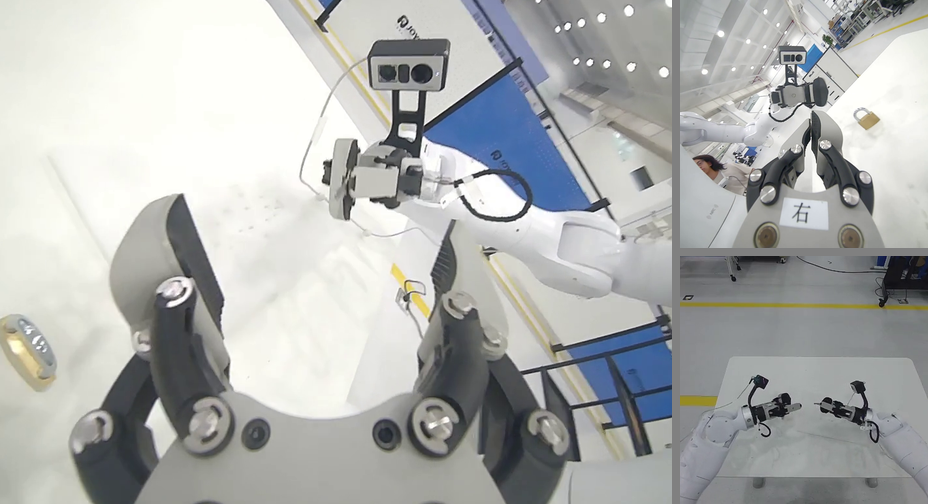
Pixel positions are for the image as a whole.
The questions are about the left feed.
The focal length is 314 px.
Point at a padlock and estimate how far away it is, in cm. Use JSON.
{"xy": [25, 349], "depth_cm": 15.9}
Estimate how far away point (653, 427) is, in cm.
348.7
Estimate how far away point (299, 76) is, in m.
0.628
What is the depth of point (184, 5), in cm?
44.5
